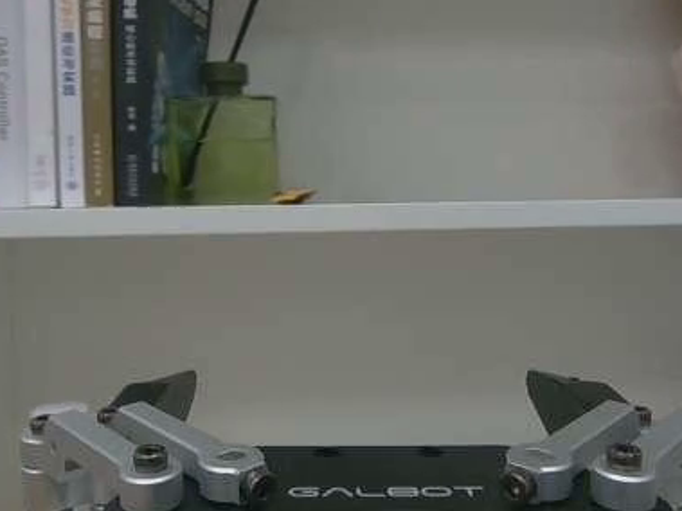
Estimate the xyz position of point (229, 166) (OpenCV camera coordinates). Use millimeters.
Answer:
(-91, -73, 575)

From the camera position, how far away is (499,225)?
1.589 feet

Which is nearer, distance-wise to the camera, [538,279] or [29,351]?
[29,351]

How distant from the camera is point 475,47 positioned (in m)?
0.716

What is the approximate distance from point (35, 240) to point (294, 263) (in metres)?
0.253

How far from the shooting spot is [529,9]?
0.719 metres

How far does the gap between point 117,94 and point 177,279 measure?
0.244 m

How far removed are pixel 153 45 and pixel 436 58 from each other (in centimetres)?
30.7

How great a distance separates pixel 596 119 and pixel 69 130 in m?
0.523

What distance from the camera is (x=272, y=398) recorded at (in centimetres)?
72.1

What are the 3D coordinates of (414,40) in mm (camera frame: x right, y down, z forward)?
(74, -218, 708)

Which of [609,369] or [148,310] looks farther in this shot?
[609,369]

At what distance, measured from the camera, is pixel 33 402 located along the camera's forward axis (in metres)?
0.690

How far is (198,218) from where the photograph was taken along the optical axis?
456 millimetres

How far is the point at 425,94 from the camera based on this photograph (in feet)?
2.341

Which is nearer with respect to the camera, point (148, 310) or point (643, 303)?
point (148, 310)

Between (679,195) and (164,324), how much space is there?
1.813ft

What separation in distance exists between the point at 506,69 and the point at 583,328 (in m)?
0.283

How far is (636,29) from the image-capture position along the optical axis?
0.734m

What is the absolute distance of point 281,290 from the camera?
0.713 metres

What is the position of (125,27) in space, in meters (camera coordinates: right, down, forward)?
(-0.155, -0.163, 0.495)
